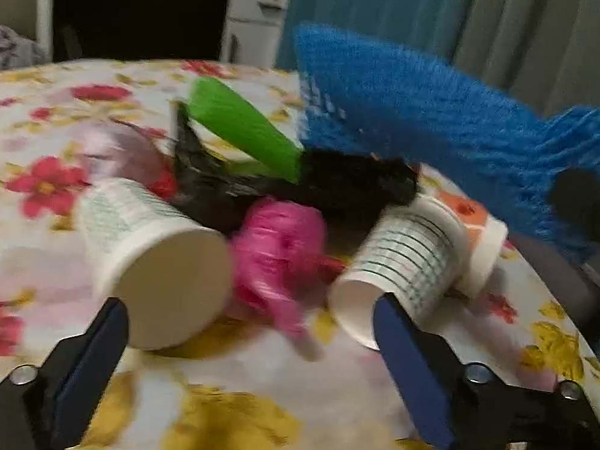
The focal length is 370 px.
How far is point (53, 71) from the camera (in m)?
0.463
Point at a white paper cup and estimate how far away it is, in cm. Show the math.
Position in the image: (166, 265)
Edges: (95, 273), (225, 240)
Apparent size = sqrt((225 - 95)**2 + (273 - 240)**2) = 134 px
Physical size ~ 5.7 cm
Distance from the camera = focal length * physical size / apparent size = 370 * 5.7 / 134 = 15.7 cm
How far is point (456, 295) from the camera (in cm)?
23.2
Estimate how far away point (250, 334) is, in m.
0.185
